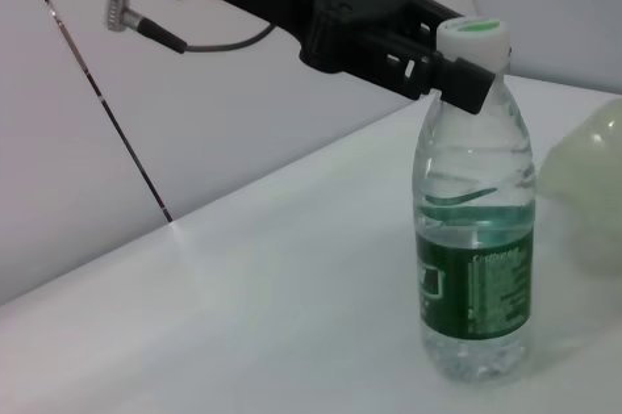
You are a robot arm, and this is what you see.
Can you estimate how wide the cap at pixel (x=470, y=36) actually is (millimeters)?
roughly 32 mm

